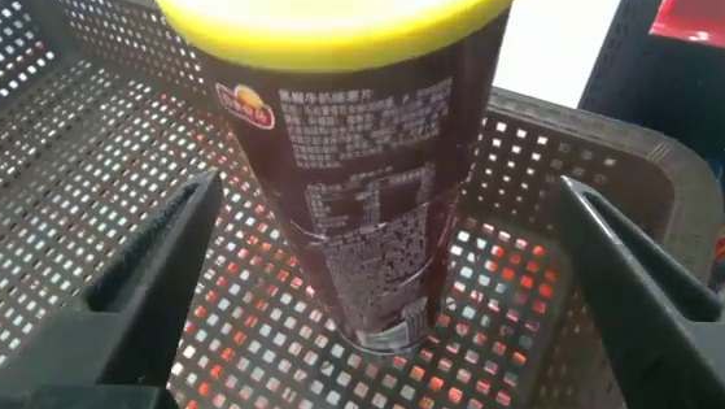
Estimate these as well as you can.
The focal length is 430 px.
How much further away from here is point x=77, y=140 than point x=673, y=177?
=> 13.8 cm.
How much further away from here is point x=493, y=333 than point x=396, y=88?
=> 16.2 cm.
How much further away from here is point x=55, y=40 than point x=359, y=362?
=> 12.6 cm.
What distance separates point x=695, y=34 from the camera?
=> 21.7 cm.
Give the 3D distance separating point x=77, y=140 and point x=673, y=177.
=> 40.6 cm.
